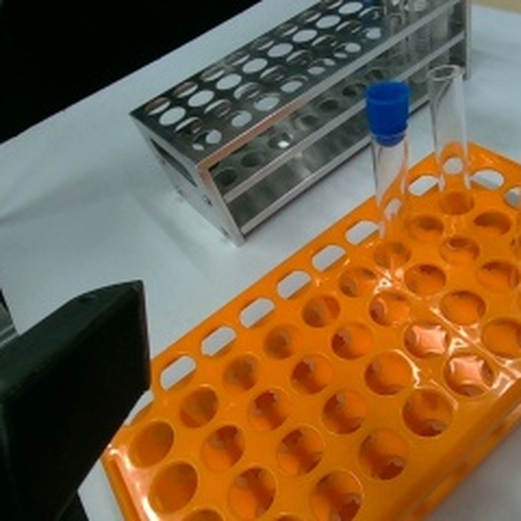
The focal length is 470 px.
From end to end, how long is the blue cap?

About 23 millimetres.

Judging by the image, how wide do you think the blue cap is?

14 millimetres, roughly.

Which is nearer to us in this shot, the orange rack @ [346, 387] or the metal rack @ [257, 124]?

Pretty sure it's the orange rack.

